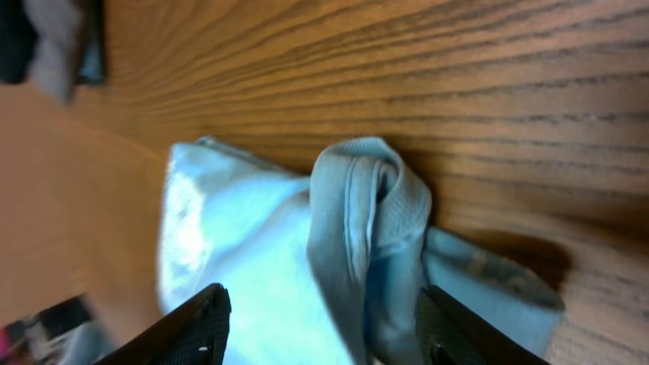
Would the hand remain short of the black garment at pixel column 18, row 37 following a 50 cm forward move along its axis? no
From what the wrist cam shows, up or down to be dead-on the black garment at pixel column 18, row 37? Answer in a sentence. To line up on the black garment at pixel column 18, row 37, the camera view shows the gripper should go up.
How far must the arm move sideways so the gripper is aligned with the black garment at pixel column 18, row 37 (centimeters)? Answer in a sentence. Compared with the fingertips, the black garment at pixel column 18, row 37 sits off to the side by 29.8 cm left.
